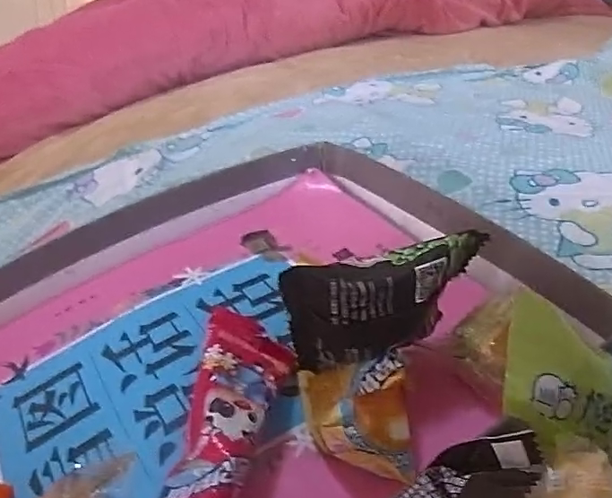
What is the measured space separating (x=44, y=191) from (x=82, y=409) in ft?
0.870

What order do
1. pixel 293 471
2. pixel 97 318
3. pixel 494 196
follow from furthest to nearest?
pixel 494 196 > pixel 97 318 > pixel 293 471

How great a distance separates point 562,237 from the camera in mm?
287

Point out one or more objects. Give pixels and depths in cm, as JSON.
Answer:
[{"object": "pink quilt", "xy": [172, 37], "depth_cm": 63.6}]

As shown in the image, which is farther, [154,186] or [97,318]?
[154,186]

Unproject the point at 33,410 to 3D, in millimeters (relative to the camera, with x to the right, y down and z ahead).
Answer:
(-121, 59, 213)

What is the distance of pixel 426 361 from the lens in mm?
193

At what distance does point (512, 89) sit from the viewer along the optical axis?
1.704ft

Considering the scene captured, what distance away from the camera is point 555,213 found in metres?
0.306

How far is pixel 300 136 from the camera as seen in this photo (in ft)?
1.394

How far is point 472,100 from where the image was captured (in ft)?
1.584

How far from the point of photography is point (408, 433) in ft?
0.530

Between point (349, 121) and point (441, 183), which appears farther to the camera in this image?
point (349, 121)

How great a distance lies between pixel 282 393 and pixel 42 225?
0.865 ft

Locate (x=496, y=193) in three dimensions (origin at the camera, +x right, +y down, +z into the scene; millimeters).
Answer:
(114, -37, 327)

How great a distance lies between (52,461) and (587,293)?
0.725 ft

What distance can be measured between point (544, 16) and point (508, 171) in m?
1.003

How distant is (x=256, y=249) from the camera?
0.296 metres
